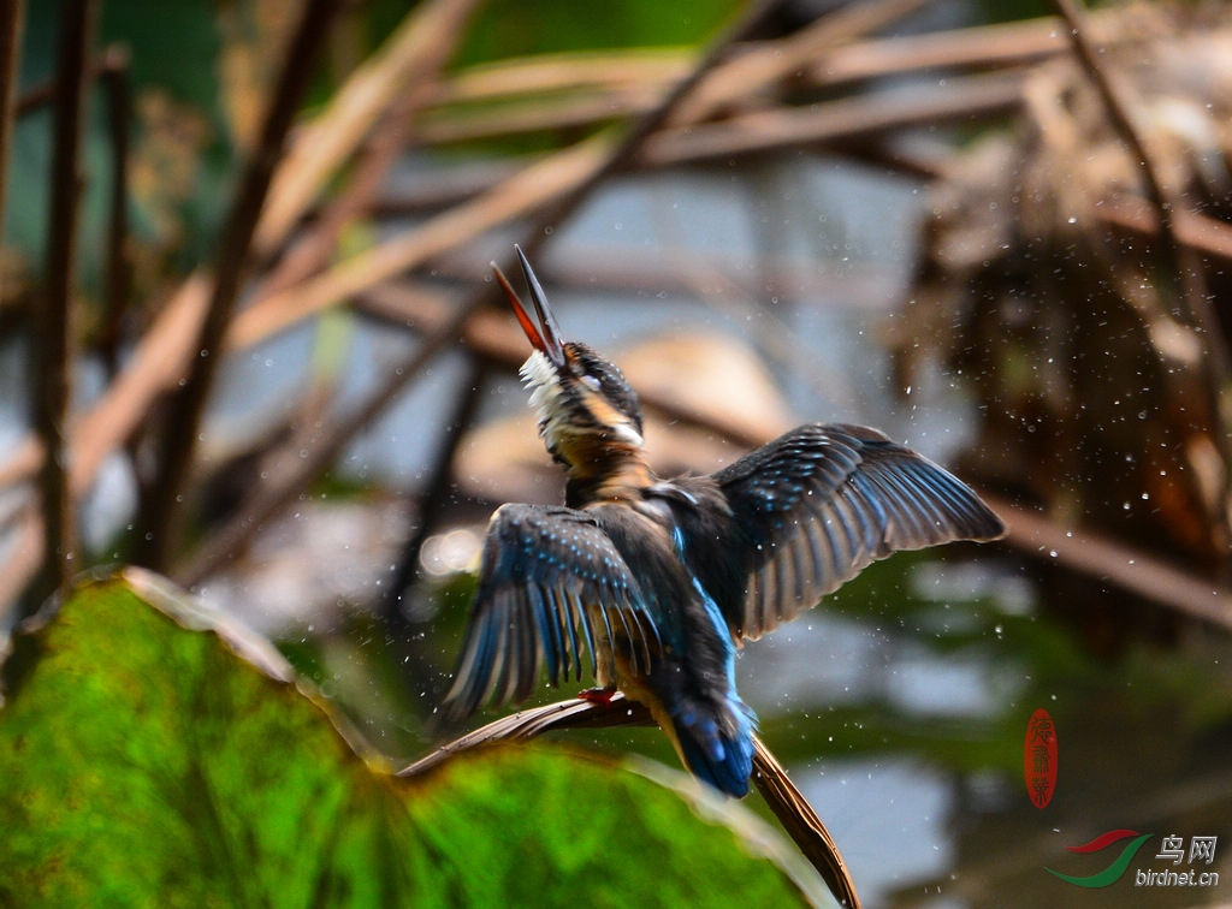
between the spot at pixel (129, 643) and the kingfisher which is further from camera
1: the kingfisher
2: the spot at pixel (129, 643)
1: the kingfisher
From where this photo was taken, how far away is the brown stalk near (638, 714)?
1: 108 centimeters
2: 55 centimeters
3: 28 centimeters
2: 55 centimeters
camera to the spot at pixel (122, 655) distance pls
1: 28 centimeters
2: 48 centimeters
2: 48 centimeters
Length of the straight line joining the kingfisher near (677, 553) and the brown stalk near (638, 714)?
1: 10 centimeters
2: 5 centimeters
2: 5 centimeters
How far is the spot at pixel (587, 433) from the spot at pixel (735, 556)? Roughly is fine.
6 centimeters.
Find the depth of the spot at pixel (735, 556).
1: 84 centimeters
2: 57 centimeters
2: 57 centimeters
